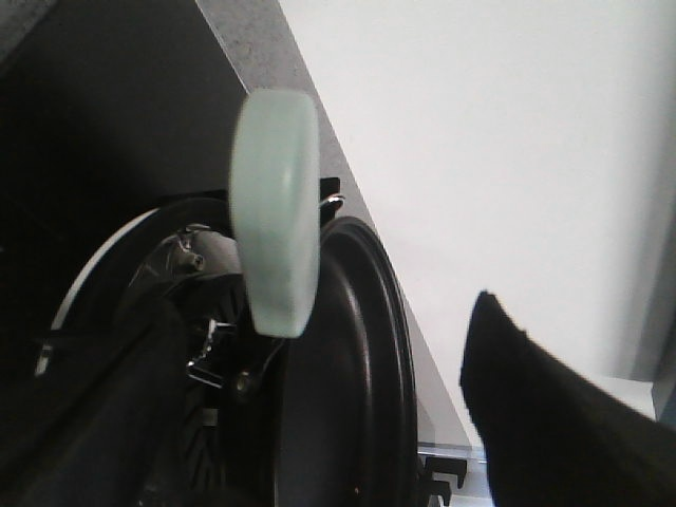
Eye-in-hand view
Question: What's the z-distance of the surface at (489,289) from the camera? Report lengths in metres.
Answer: 0.631 m

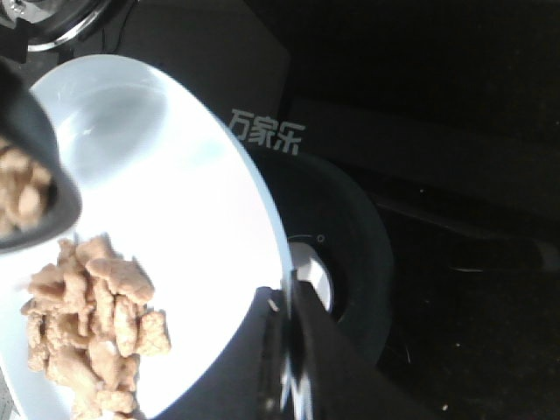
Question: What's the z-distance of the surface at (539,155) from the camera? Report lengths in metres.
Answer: 0.163 m

